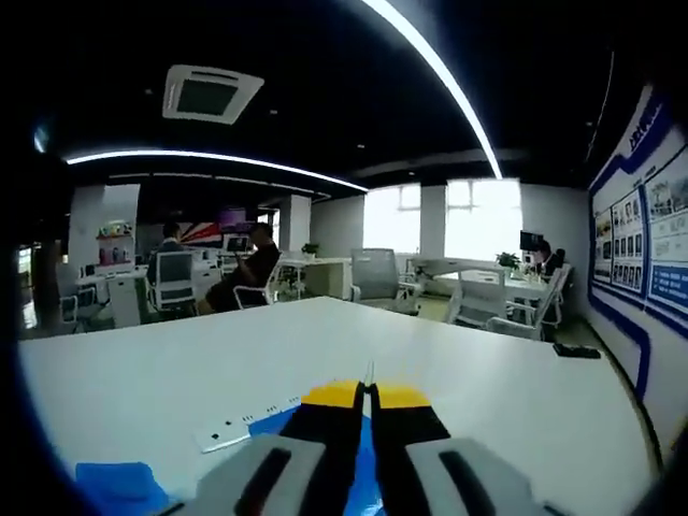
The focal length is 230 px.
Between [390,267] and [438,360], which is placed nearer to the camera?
[438,360]

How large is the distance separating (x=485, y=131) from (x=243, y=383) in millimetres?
3171

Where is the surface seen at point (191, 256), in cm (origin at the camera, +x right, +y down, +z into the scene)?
(-174.2, -23.9, 186.1)

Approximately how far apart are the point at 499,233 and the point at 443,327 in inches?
161.45

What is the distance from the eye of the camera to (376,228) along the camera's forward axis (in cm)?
541.7

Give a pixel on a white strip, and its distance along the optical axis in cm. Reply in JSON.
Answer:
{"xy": [242, 424], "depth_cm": 24.0}

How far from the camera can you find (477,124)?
1.897m

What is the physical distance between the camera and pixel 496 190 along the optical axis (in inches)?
146.26

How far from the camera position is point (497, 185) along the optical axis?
3.680 meters

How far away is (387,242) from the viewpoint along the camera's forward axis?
5.290m

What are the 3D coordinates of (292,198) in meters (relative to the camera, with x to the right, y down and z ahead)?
(-1.728, -2.085, 5.380)

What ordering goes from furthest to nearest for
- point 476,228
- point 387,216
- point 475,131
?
point 387,216
point 476,228
point 475,131

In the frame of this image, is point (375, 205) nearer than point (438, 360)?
No

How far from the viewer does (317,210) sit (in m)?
6.016

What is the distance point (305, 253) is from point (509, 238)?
4.188 m

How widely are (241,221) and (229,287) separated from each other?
3.836 ft

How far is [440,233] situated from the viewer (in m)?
4.513

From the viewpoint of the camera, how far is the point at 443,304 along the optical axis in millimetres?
4160
